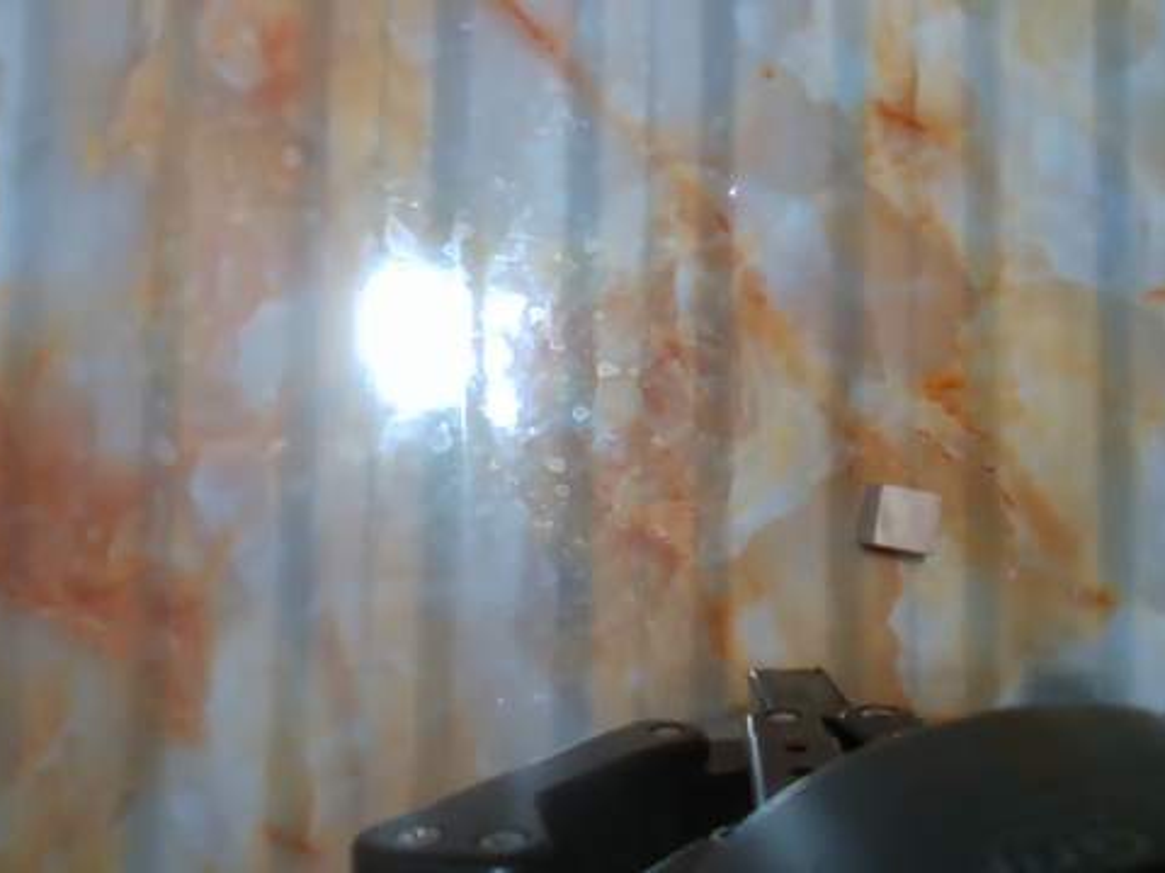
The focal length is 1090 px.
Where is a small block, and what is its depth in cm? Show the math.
Location: (901, 510)
Opposite edges: (861, 512), (938, 526)
Size in pixels = sqrt((938 - 861)**2 + (526 - 512)**2) = 78 px
Real size ~ 2.4 cm
Depth = focal length * real size / size in pixels = 1090 * 2.4 / 78 = 33.5 cm
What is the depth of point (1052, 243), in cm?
37.5
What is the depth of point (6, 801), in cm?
34.9
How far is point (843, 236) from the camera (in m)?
0.372
